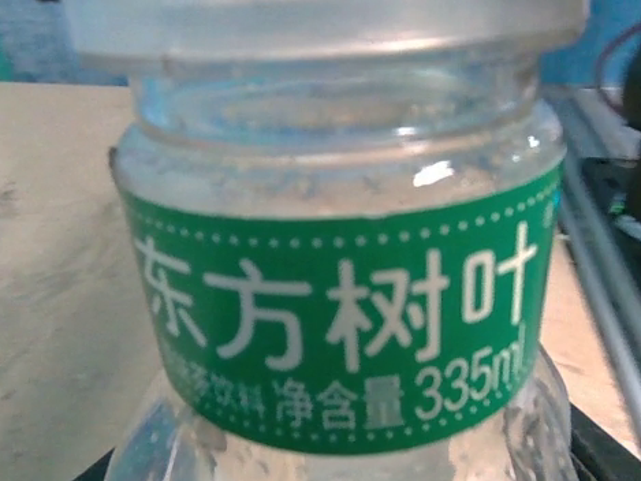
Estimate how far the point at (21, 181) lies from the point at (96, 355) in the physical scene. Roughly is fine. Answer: 23 cm
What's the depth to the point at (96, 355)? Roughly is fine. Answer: Estimated at 30 cm.
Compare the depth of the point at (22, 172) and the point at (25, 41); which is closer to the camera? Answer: The point at (22, 172) is in front.
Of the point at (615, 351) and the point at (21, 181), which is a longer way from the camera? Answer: the point at (21, 181)
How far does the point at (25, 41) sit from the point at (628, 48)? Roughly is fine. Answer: Close to 73 cm.
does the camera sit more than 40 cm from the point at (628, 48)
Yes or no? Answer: Yes.
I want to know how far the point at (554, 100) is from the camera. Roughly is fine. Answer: The depth is 58 cm.
